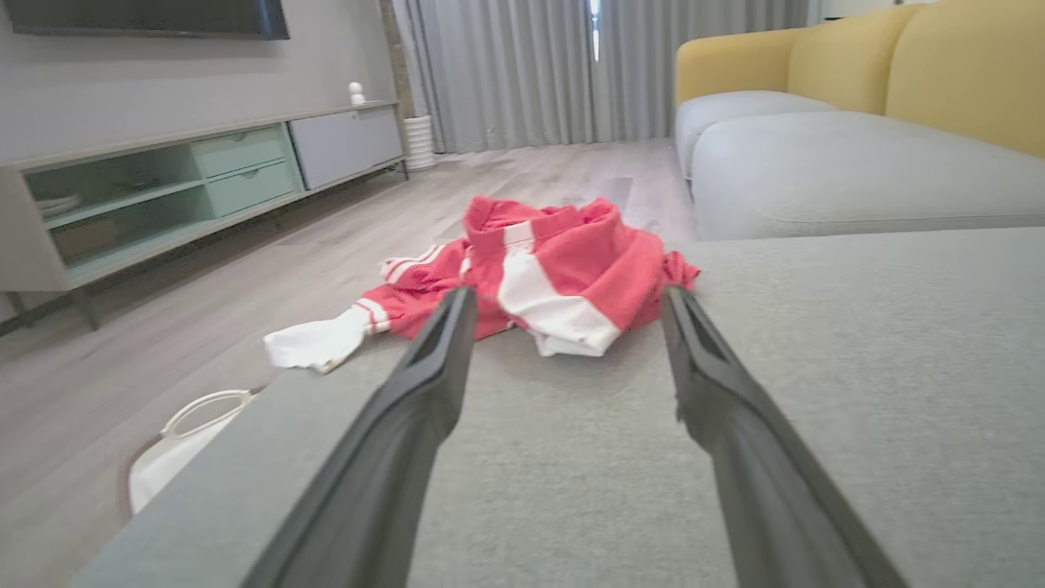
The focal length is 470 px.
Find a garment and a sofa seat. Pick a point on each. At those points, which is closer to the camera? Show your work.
Garment: at (568, 272), depth ≈ 31.5 cm
Sofa seat: at (807, 173), depth ≈ 78.6 cm
Compare the depths: 31.5 < 78.6
Closer: garment
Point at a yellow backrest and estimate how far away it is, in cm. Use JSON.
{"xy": [1037, 61], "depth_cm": 86.4}
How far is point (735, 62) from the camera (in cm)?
266.6
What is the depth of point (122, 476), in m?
0.82
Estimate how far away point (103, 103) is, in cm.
164.8
